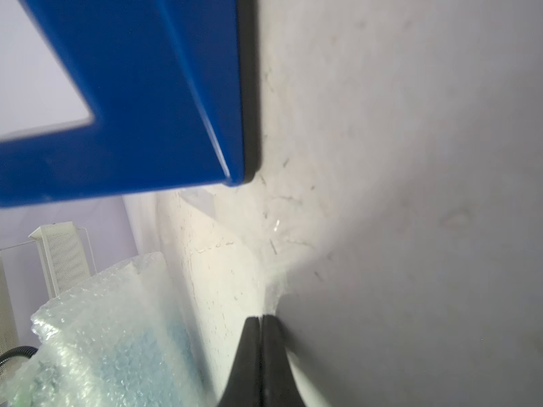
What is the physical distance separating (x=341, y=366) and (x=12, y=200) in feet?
0.310

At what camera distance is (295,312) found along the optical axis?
0.084 metres

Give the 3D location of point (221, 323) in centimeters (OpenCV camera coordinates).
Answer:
(-3.4, 7.5, 15.4)

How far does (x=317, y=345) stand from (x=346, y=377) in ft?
0.036

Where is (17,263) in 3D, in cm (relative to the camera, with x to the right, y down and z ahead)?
(-69.4, 15.2, 58.4)

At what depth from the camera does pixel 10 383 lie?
6.13 inches

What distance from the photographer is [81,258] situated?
0.593 meters

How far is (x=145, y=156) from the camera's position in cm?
5.9

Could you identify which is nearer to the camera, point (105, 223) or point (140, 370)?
point (140, 370)

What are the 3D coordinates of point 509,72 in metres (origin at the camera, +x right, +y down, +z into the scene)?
(0.032, -0.017, 0.033)

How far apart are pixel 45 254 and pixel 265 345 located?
28.09 inches

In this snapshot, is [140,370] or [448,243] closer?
[448,243]

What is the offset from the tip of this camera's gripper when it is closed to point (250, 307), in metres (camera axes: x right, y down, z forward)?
(-0.005, -0.002, 0.016)

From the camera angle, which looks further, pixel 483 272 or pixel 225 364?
pixel 225 364

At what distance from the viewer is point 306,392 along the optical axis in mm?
90

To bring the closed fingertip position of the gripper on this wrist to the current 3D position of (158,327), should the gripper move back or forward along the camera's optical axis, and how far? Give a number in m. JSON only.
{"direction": "forward", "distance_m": 0.112}

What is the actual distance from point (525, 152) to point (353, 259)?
0.116ft

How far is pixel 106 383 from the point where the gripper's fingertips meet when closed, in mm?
163

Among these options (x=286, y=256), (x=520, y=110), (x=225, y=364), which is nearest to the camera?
(x=520, y=110)

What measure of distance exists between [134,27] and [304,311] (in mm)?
88

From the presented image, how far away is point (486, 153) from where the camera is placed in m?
0.036

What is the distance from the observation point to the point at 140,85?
0.176 ft

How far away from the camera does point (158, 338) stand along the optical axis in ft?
0.671

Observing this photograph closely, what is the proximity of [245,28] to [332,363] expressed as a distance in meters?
0.101

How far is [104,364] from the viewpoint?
17.2 centimetres

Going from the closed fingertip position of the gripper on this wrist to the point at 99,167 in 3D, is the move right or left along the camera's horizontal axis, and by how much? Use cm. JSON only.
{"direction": "left", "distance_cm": 3.8}

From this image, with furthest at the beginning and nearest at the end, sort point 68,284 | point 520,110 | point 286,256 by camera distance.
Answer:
point 68,284 > point 286,256 > point 520,110
